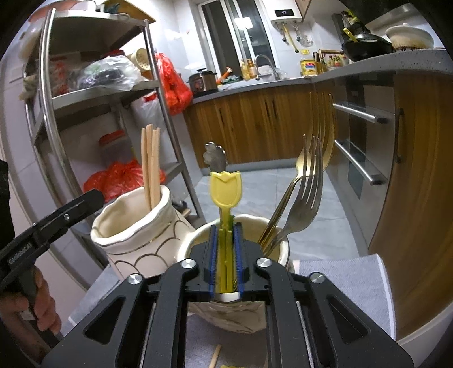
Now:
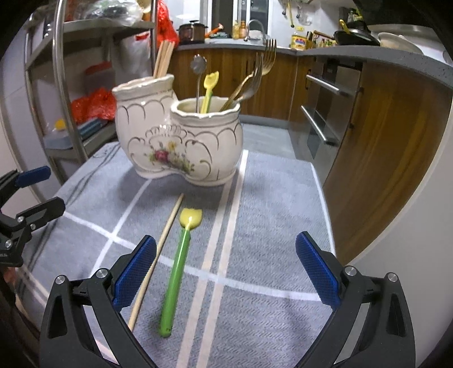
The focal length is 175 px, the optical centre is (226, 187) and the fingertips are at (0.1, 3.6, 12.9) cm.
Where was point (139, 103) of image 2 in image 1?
[127, 261]
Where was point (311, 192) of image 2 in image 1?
[378, 308]
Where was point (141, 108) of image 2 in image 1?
[132, 266]
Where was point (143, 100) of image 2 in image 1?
[131, 257]
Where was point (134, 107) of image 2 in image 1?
[122, 264]
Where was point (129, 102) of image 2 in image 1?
[114, 257]
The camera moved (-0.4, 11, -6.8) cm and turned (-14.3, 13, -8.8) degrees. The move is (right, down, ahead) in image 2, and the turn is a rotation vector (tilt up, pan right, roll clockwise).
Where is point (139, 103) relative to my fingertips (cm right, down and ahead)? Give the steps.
Match in image 1: (127, 261)
Lens distortion: too large to triangulate
Depth ≈ 16.2 cm
Right of the camera ≈ -9.8 cm
Down from the camera ≈ -9.4 cm
From the fingertips = (right, down, depth) − fingertips = (-9.8, -9.4, 16.2) − (0.1, 3.6, 12.9) = (-9.9, -13.0, 3.3) cm
Between the fingers? no
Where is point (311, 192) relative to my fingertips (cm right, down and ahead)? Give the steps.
Match in image 1: (378, 308)
Lens distortion: too large to triangulate
Depth ≈ 22.4 cm
Right of the camera ≈ 11.7 cm
Down from the camera ≈ 0.7 cm
From the fingertips = (right, down, depth) − fingertips = (11.7, 0.7, 22.4) − (0.1, 3.6, 12.9) = (11.6, -2.9, 9.5) cm
Between the fingers? no
